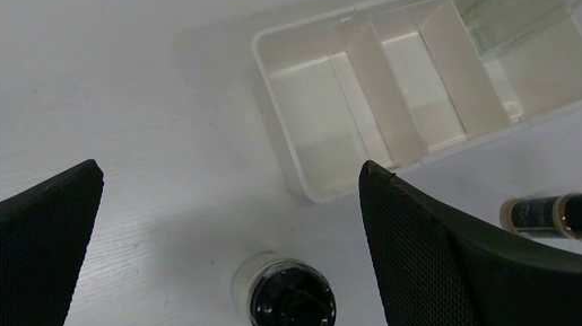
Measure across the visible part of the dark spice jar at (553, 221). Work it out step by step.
Actual span: about 3.5 cm
Edges: (552, 196), (555, 236)
Apparent span = sqrt((555 - 552)^2 + (236 - 196)^2) = 40 px
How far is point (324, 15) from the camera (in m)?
0.36
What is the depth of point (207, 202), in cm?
40.5
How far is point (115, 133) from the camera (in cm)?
41.1
